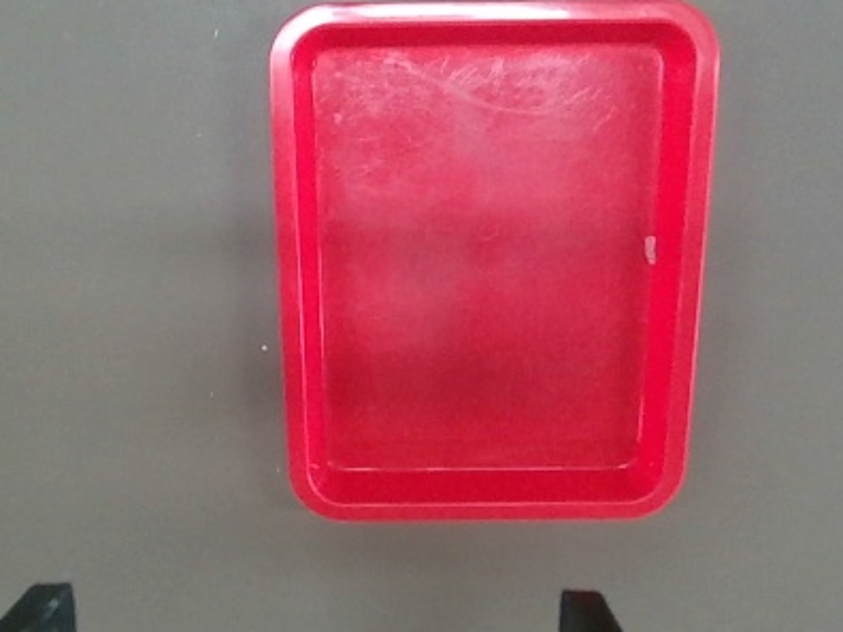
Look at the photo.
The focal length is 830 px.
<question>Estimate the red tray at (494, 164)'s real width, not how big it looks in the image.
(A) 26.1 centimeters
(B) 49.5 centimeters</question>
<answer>A</answer>
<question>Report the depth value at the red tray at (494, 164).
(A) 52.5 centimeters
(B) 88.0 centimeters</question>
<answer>A</answer>
